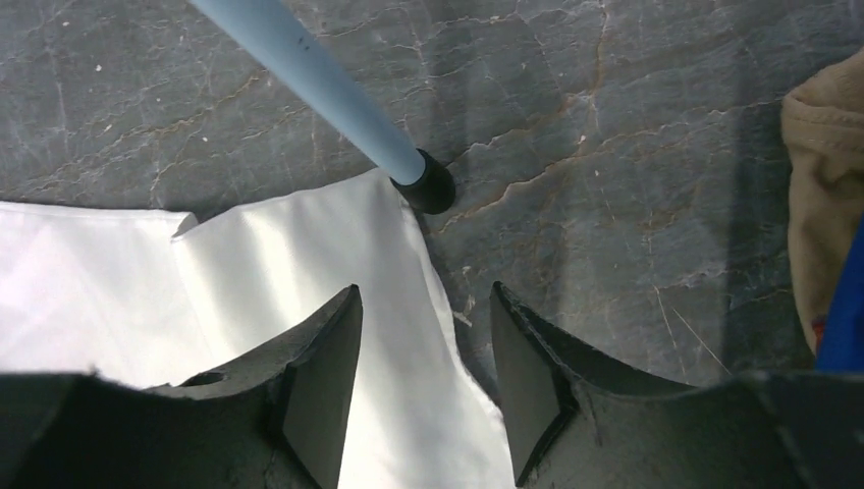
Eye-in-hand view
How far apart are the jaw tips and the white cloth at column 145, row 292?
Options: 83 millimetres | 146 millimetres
146 millimetres
